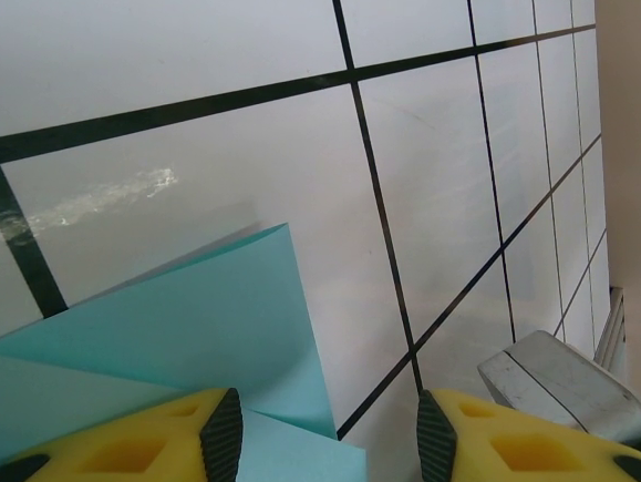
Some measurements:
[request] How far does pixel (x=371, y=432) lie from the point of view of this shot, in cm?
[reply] 14.5 centimeters
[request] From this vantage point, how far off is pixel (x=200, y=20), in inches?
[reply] 3.8 inches
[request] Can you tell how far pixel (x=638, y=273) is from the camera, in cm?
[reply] 52.5 centimeters
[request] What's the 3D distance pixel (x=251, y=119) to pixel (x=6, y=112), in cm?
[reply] 5.1 centimeters
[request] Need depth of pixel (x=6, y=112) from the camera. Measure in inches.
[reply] 2.7 inches
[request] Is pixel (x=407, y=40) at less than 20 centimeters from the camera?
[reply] yes
